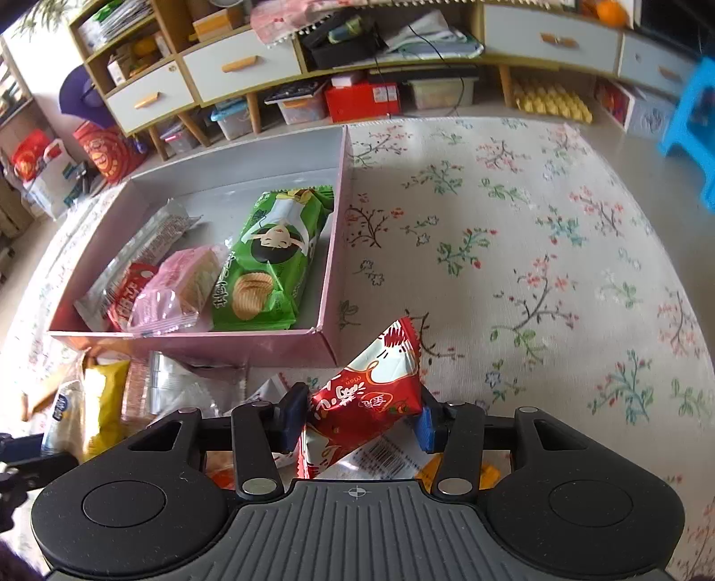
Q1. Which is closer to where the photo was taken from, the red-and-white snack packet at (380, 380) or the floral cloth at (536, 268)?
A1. the red-and-white snack packet

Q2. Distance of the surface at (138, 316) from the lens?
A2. 172 millimetres

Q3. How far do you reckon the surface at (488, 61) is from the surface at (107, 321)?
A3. 1054 millimetres

